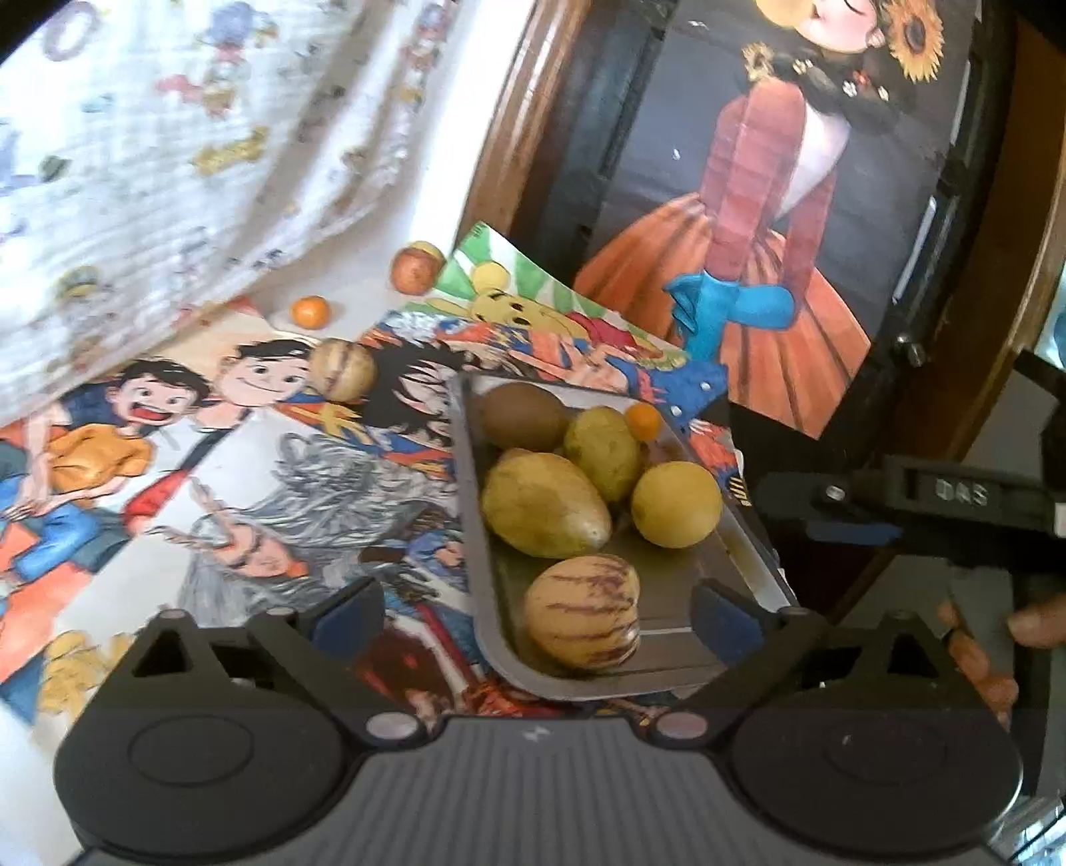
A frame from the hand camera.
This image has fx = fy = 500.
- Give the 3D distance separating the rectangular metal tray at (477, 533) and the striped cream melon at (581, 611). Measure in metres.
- 0.081 m.
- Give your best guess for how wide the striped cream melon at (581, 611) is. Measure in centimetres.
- 5.0 cm.
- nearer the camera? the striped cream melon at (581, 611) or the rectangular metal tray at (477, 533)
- The striped cream melon.
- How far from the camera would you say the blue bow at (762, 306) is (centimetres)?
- 84.0 cm.
